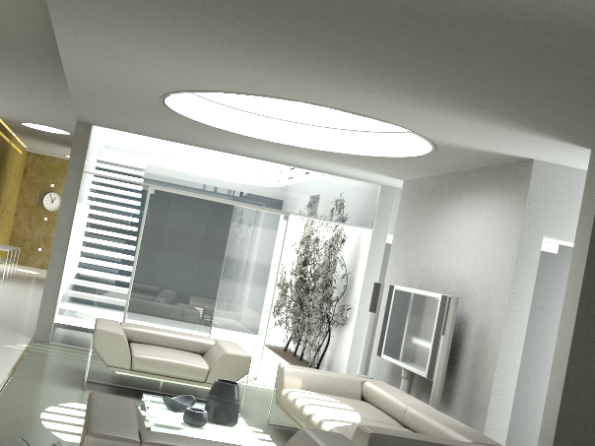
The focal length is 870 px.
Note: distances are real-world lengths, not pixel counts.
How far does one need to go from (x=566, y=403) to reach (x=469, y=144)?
2170mm

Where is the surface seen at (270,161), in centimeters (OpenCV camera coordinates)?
(-34, -76, 1095)

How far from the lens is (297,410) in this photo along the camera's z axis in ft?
22.8

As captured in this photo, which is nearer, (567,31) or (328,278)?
(567,31)

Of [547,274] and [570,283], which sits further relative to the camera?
[547,274]

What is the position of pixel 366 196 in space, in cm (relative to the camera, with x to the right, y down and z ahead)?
(87, -34, 1122)

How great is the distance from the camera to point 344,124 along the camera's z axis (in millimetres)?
8948

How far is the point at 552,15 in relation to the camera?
378 cm

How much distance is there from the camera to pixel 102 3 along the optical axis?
189 inches

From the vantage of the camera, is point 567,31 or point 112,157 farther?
point 112,157

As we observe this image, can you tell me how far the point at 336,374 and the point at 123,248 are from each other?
3746 millimetres

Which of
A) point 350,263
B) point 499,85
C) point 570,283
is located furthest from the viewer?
point 350,263

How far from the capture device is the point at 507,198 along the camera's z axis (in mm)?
7701

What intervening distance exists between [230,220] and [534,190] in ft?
14.4

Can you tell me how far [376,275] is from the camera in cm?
1124

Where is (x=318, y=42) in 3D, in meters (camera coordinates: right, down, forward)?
(0.11, -0.99, 4.86)

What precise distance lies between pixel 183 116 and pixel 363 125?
179 cm

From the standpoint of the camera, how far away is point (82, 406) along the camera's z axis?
7.07 m

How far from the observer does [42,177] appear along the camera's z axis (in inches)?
978

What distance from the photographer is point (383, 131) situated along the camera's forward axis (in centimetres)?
873

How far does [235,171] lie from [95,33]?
17.5ft

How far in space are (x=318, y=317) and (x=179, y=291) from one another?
6.13 feet

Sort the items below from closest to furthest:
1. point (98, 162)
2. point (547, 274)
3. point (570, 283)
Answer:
point (570, 283) < point (547, 274) < point (98, 162)
